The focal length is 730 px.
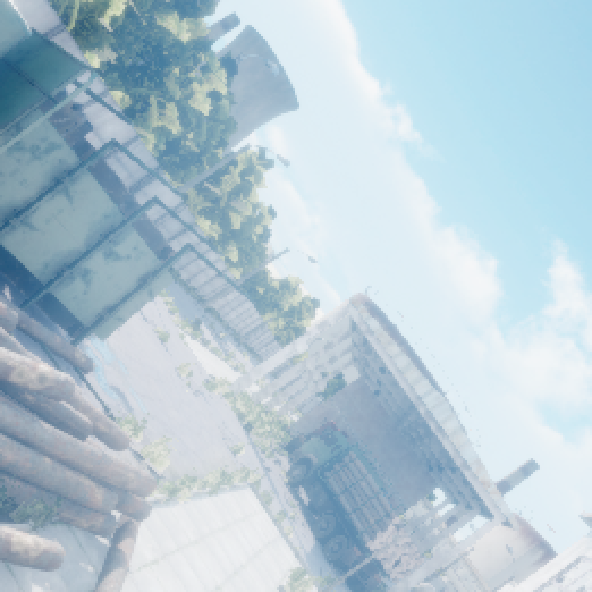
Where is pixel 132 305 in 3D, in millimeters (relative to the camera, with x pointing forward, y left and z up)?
(15467, 3362, -250)

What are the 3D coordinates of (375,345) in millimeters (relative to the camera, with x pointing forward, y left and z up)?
(37425, -4234, -2714)

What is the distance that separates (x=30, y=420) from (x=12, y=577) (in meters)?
1.67

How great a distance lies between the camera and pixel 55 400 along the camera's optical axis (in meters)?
8.63

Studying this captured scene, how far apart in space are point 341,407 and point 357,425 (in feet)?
6.28

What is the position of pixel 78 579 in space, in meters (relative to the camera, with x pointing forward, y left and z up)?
(8.92, 2.65, -3.51)

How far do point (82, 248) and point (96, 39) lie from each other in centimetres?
637

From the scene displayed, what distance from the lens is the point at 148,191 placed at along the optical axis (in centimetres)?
2516

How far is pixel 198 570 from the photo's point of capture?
44.5ft

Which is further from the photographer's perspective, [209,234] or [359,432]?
[209,234]

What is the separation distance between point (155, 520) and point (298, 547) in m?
12.6

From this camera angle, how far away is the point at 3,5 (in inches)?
376

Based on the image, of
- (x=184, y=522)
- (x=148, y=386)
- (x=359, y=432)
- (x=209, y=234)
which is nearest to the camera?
(x=184, y=522)

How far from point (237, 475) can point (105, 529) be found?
12.7 metres

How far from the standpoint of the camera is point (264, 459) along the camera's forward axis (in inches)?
1329

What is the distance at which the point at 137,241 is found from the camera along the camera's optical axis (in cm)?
1480

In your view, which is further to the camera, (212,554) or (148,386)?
(148,386)

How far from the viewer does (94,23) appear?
58.9 ft

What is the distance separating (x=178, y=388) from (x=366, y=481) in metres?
12.7

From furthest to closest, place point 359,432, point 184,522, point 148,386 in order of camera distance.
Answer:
point 359,432, point 148,386, point 184,522

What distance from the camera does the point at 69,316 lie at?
594 inches

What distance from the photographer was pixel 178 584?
39.5ft

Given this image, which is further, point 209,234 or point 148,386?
point 209,234
